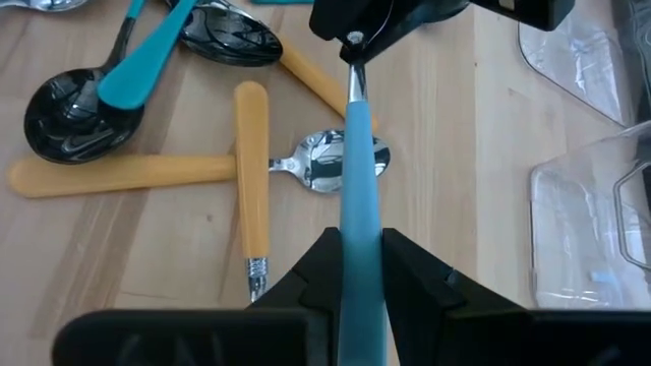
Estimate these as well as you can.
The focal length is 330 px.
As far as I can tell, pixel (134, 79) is 7 in from the camera.
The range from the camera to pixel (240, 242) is 7 in.
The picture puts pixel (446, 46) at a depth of 12 in.
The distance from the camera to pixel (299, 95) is 9 in.
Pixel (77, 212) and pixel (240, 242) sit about 3 in from each other.
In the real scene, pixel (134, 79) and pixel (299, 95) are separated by 4 in, point to point.
